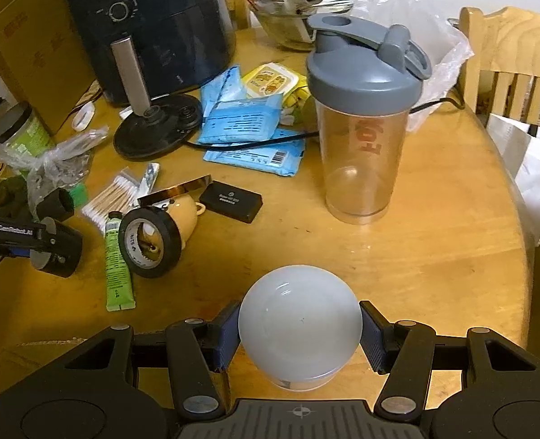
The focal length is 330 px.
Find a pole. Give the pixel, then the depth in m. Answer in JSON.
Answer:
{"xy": [131, 77], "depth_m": 0.459}

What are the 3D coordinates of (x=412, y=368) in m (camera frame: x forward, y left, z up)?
(0.067, -0.032, -0.034)

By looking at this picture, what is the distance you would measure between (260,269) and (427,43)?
1.303 feet

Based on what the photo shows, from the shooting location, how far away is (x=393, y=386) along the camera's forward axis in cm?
6.1

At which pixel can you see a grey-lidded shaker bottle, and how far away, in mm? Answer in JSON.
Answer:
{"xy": [363, 139], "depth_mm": 259}

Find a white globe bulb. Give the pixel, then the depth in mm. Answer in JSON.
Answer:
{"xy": [300, 332], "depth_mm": 114}

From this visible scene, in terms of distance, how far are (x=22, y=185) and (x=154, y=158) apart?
0.258 meters

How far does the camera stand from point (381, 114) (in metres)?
0.228

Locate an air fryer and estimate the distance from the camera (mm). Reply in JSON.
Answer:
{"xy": [156, 12], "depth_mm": 436}

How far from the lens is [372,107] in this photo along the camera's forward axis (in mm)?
224

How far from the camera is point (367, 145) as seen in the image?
0.265 meters

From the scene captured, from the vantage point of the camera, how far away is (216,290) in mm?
341

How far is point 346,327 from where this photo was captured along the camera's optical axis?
115 mm

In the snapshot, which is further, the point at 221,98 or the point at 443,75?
the point at 221,98

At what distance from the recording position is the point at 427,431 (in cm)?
4.7

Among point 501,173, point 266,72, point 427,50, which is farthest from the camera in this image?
point 266,72

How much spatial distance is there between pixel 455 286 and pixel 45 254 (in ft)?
1.345

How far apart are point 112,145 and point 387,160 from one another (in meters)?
0.450

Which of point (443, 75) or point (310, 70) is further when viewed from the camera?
point (443, 75)

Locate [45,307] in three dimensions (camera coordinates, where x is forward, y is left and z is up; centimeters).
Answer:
(35.9, 29.6, -11.1)

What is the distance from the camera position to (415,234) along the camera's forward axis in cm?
34.2
